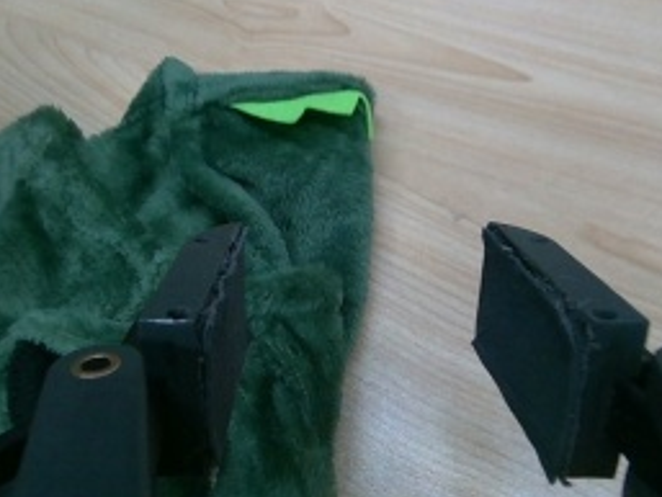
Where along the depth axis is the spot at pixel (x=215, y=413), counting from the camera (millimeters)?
76 millimeters

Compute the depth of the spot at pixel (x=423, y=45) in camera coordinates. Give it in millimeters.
210 millimeters

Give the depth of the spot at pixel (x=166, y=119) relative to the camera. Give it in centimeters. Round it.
19 centimeters

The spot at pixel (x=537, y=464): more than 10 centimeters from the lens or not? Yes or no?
Yes

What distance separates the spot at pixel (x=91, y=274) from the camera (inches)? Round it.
6 inches

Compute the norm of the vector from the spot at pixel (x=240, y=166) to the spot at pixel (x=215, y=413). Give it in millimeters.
101 millimeters

